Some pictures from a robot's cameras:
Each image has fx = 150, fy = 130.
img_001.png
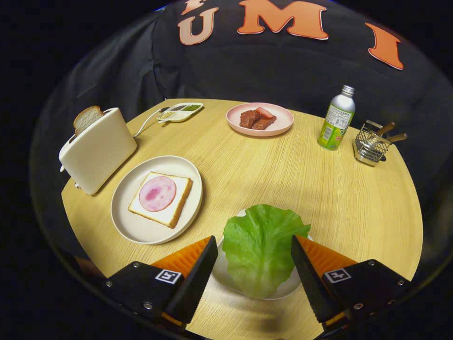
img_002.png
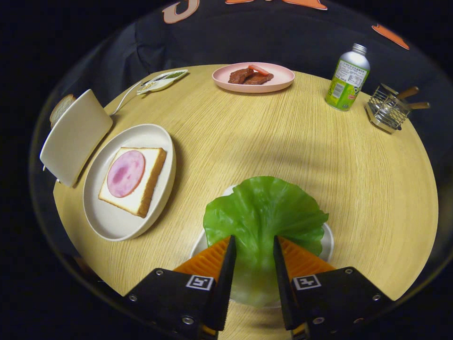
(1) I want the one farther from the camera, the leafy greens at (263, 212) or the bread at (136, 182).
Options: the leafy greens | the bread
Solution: the bread
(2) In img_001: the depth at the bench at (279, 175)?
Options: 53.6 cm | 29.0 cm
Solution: 29.0 cm
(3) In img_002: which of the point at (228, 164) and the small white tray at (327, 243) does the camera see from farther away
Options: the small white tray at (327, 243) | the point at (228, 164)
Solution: the point at (228, 164)
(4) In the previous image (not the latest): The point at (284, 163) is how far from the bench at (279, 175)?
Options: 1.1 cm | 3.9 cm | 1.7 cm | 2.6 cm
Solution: 3.9 cm
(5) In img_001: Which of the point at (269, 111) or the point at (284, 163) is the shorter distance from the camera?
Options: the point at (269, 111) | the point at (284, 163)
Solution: the point at (284, 163)
